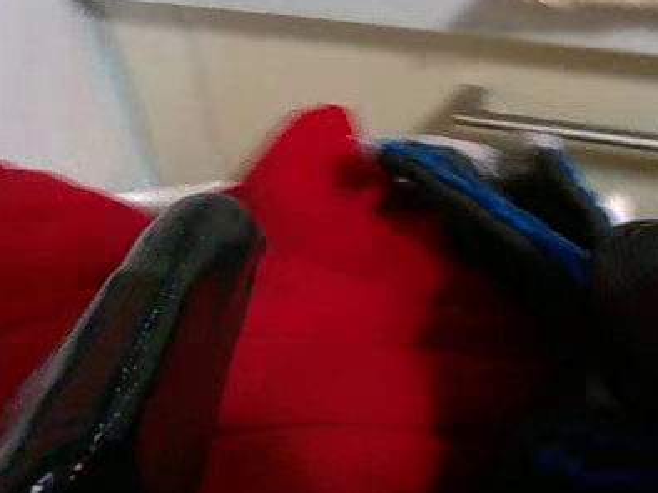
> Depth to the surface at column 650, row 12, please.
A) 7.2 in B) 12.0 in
B
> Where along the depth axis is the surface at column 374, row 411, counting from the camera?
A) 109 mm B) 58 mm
A
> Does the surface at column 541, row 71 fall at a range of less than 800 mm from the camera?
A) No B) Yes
B
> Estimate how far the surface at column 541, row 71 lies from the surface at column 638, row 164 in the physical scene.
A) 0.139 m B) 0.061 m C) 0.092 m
C
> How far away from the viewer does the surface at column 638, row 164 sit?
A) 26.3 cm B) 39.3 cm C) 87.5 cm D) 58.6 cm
B
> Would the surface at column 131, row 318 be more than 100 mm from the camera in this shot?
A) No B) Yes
A
